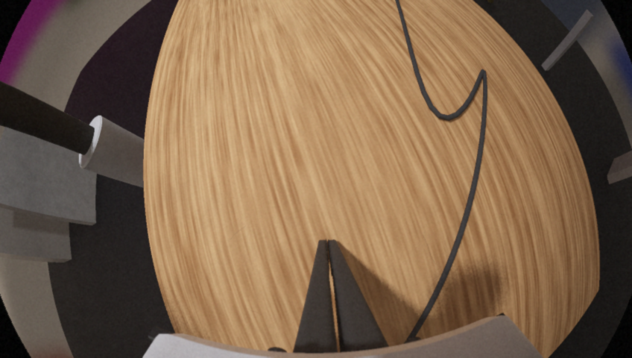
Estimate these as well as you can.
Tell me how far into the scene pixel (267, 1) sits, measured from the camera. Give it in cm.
Pixel (267, 1) sits about 21.0 cm away.
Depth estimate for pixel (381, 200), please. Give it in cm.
13.4 cm from the camera.
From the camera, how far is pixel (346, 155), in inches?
The depth is 5.7 in.
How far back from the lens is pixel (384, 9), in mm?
181 mm from the camera.
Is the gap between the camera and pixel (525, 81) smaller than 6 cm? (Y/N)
N
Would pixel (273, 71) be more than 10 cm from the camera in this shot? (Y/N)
Y
